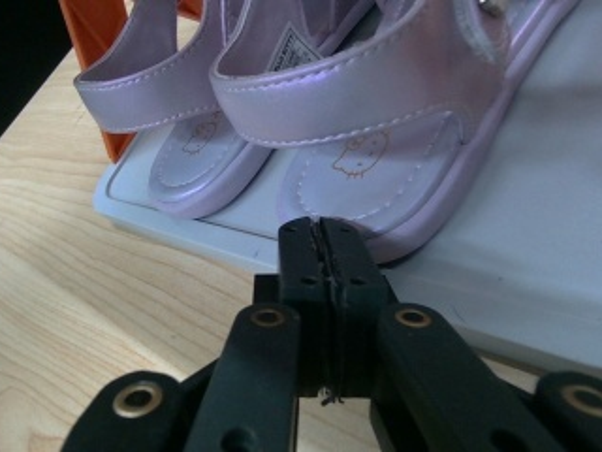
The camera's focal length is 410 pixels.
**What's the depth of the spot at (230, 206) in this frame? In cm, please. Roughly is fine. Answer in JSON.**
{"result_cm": 16}

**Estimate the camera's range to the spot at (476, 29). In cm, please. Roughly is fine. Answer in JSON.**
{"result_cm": 8}

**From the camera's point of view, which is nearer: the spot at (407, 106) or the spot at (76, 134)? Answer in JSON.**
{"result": "spot at (407, 106)"}

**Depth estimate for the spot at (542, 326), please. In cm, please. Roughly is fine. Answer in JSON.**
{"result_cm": 9}

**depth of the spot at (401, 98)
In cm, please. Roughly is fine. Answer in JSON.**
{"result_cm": 8}

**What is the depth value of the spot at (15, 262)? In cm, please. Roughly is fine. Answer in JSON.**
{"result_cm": 25}

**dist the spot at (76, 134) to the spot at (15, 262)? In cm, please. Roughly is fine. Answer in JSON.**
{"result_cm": 11}

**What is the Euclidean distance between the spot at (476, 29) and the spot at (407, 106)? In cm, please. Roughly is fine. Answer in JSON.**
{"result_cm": 2}

